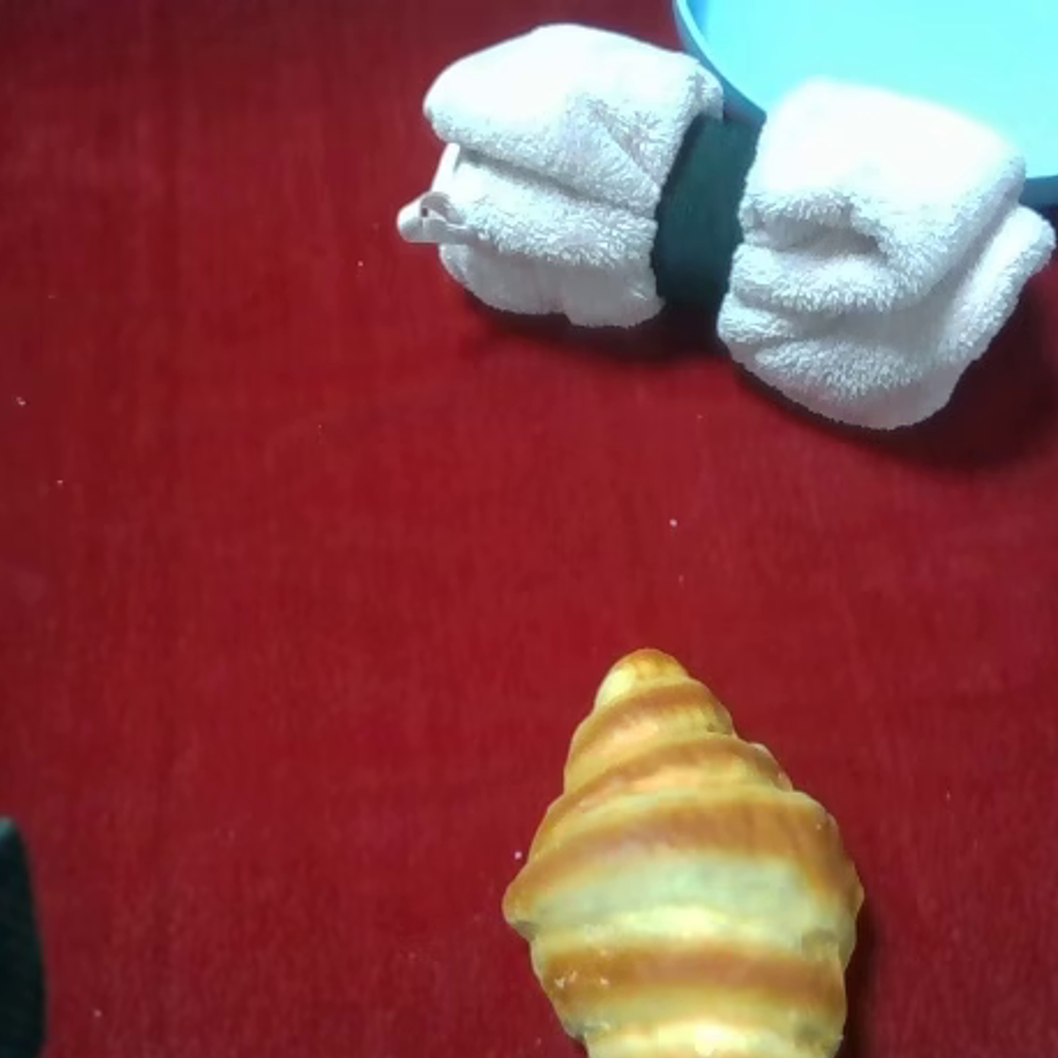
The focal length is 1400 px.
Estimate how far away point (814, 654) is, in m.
0.41
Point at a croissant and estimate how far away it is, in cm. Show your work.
Position in the image: (682, 899)
Opposite edges: (525, 864), (857, 909)
Size in pixels = √((857 - 525)² + (909 - 864)²) = 335 px
Real size ≈ 8.1 cm
Depth = focal length · real size / size in pixels = 1400 · 8.1 / 335 = 33.9 cm
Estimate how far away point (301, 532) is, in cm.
43.3
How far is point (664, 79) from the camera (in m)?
0.44
